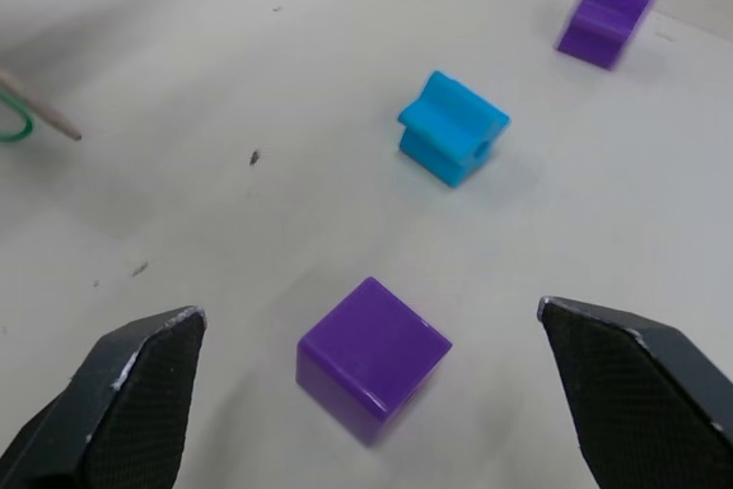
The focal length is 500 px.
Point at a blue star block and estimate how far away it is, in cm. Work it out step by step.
Position in the image: (452, 125)
Edges: (412, 102), (488, 158)
Size in the image = sqrt((488 - 412)^2 + (158 - 102)^2) = 94 px
Real size: about 3.4 cm
Depth = focal length * real size / size in the image = 500 * 3.4 / 94 = 18.1 cm
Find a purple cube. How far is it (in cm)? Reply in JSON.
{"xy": [372, 355], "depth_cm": 11.4}
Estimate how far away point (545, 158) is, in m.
0.194
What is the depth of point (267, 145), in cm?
18.4
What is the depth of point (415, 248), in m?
0.165
